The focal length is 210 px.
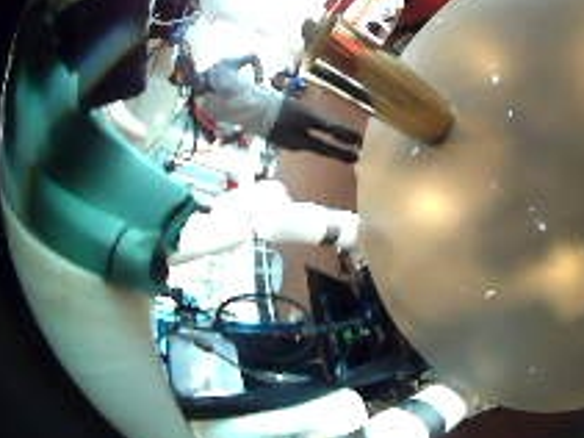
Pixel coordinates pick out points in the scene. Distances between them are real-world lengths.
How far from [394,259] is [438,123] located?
283mm

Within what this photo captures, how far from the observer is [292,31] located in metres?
3.509

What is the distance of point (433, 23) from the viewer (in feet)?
0.961

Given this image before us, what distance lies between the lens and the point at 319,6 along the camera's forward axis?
3048mm

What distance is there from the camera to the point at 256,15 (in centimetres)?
314.0

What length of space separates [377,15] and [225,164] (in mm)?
4125

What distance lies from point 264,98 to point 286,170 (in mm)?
2563

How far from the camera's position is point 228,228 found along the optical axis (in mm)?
484

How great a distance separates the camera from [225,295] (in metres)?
3.078

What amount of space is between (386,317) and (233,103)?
140.4 cm

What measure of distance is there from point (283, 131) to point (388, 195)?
3.889 ft

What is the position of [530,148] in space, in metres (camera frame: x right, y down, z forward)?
(0.314, -0.070, 0.145)

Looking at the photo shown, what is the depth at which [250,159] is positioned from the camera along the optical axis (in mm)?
4805

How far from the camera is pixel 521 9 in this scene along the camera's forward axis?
0.245 feet

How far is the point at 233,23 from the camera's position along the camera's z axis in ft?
10.544

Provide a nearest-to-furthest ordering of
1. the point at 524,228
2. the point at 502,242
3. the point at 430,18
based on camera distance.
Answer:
1. the point at 524,228
2. the point at 502,242
3. the point at 430,18

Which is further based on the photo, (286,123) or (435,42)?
(286,123)

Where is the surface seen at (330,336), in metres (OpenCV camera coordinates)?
(0.059, 0.238, 0.409)

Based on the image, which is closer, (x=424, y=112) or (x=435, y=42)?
(x=424, y=112)

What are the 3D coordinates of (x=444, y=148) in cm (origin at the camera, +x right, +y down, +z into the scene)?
(27.1, -11.6, 29.1)

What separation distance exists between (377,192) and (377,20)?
1647mm

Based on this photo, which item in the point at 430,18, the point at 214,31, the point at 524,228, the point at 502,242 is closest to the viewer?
the point at 524,228

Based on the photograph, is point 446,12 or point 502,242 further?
point 446,12
